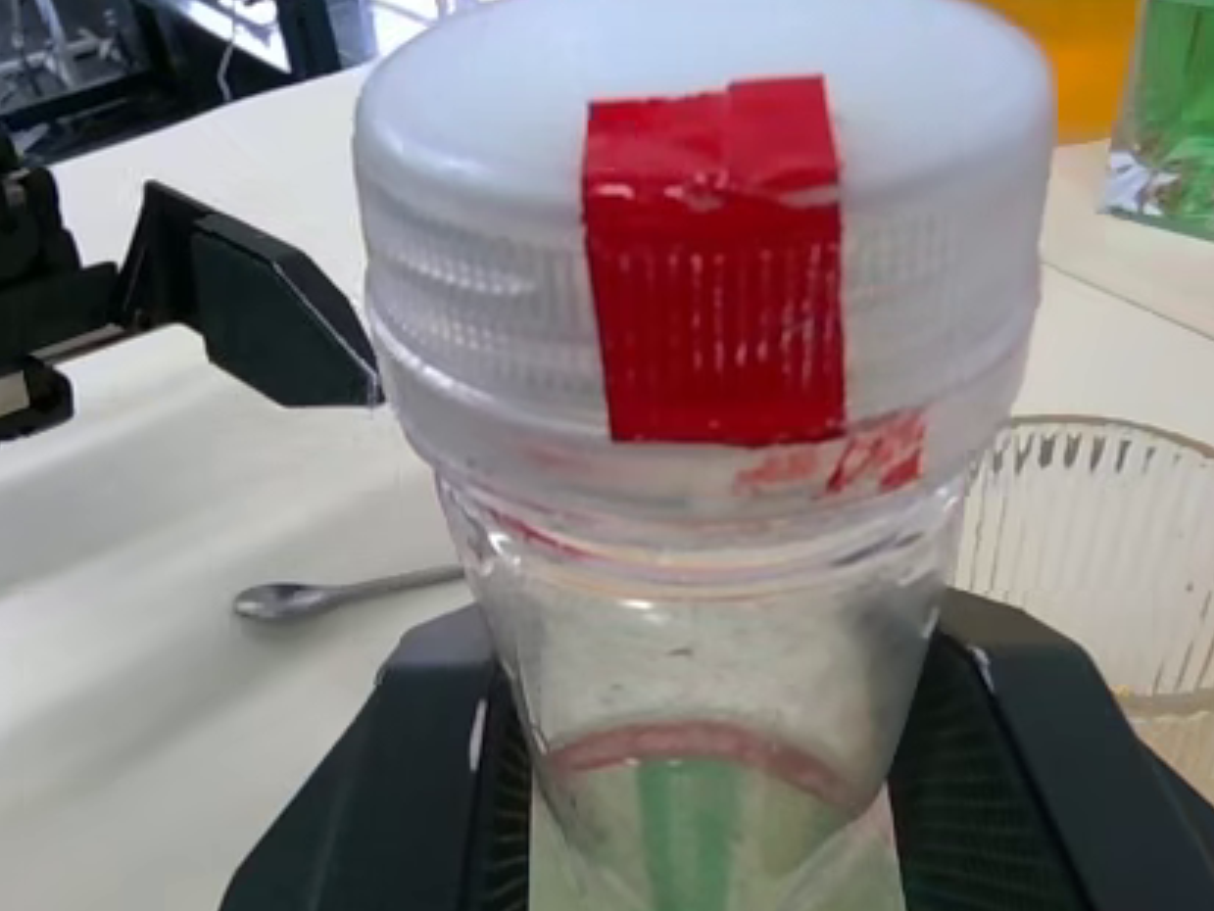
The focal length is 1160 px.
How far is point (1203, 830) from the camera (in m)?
0.063
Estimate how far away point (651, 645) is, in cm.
6.8
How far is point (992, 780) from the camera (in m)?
0.070
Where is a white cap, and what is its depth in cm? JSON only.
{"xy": [480, 409], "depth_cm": 6.1}
